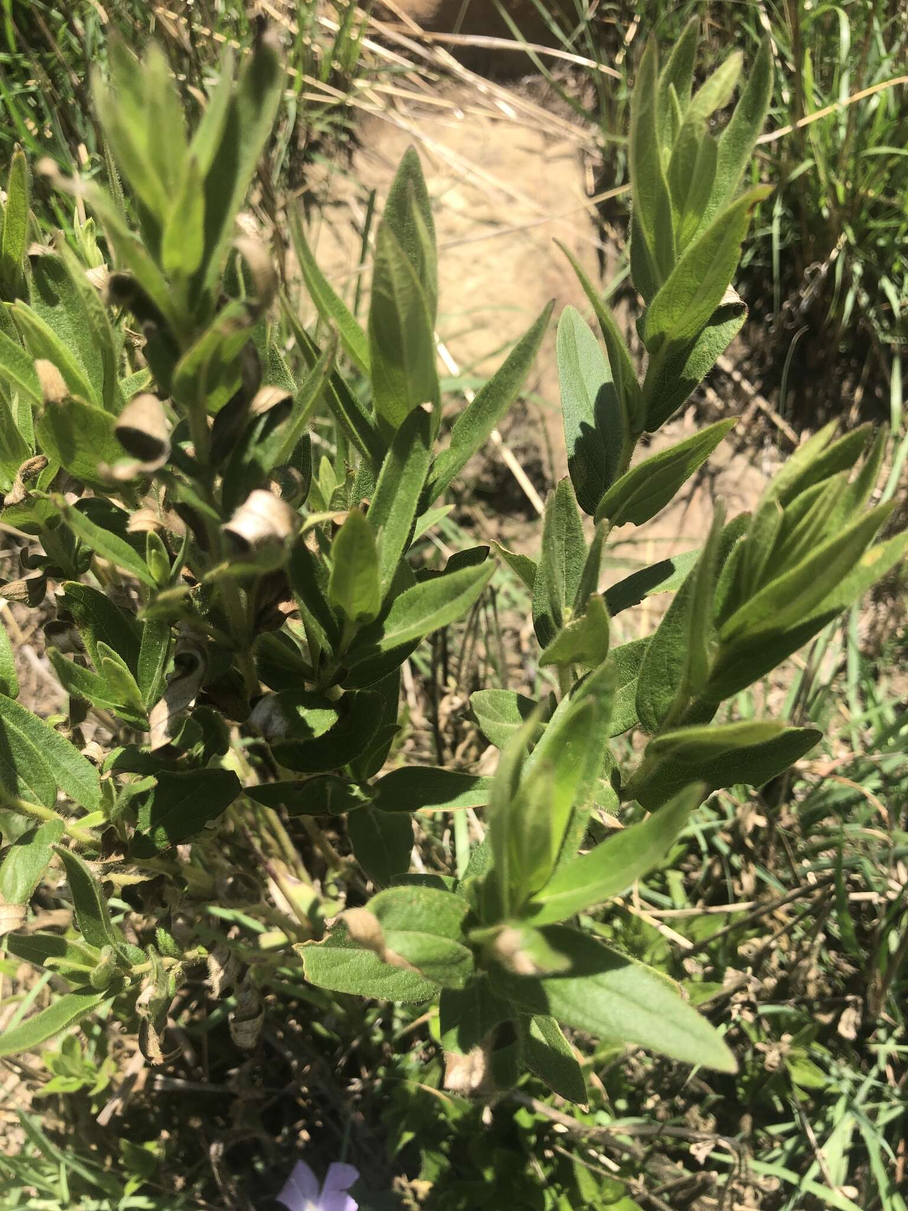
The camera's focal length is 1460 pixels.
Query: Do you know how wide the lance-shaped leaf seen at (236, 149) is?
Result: 16 mm
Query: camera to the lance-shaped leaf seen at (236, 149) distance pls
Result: 350 mm
